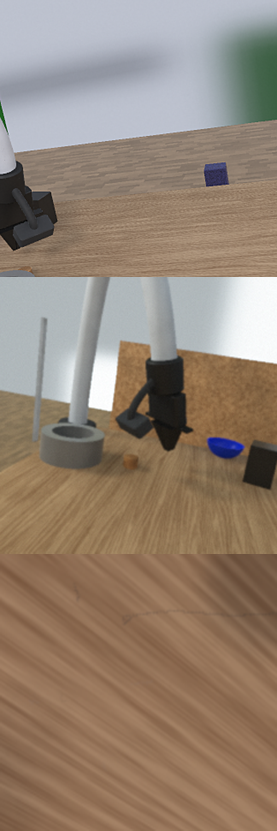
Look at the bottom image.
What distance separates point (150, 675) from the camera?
9.7cm

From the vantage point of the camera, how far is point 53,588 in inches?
3.54

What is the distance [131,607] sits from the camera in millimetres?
90

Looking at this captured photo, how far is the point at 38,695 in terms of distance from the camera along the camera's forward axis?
0.10m

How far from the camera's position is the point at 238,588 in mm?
85
